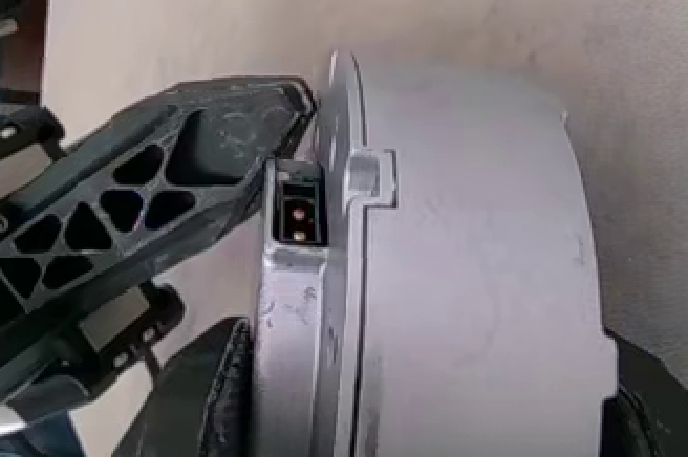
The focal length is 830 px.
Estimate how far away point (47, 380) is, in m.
0.158
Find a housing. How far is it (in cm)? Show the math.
Location: (481, 204)
Edges: (255, 387), (603, 404)
Span in the image = √((603 − 255)² + (404 − 387)²) = 348 px
Physical span ≈ 3.4 cm
Depth = focal length × physical span ÷ span in the image = 830 × 3.4 ÷ 348 = 8.1 cm
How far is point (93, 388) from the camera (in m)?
0.162
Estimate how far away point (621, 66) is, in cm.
12.8
